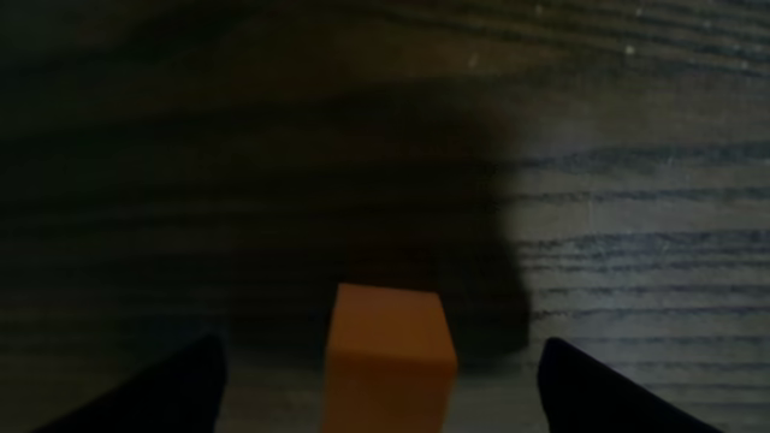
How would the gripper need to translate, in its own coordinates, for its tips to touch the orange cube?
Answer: 0.4 centimetres to the right / 1.8 centimetres up / 1.6 centimetres back.
